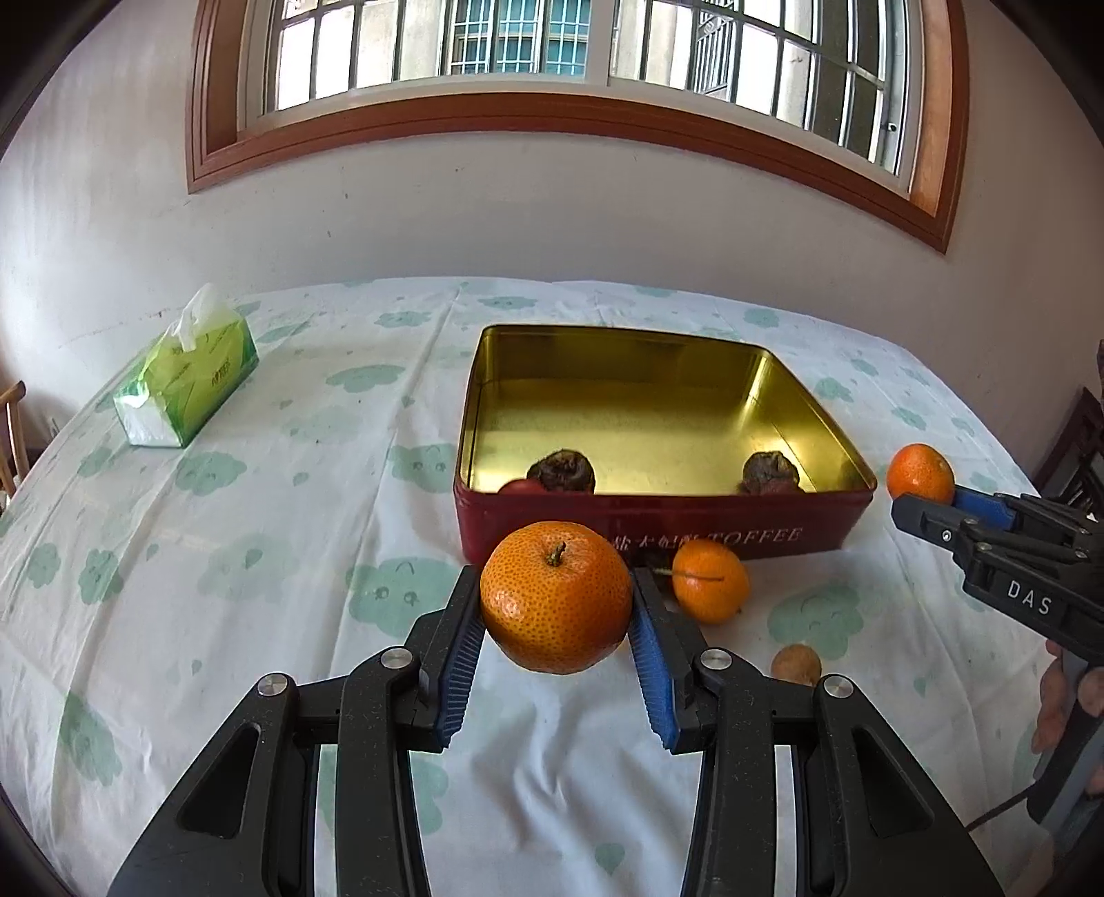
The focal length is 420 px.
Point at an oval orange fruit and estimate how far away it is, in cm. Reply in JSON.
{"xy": [553, 584], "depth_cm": 9.5}
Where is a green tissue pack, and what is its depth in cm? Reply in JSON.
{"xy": [197, 362], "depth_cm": 25.5}
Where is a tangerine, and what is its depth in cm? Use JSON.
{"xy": [711, 580], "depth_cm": 17.2}
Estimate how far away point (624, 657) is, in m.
0.171
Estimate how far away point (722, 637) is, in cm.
17.9
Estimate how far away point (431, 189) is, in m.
0.543
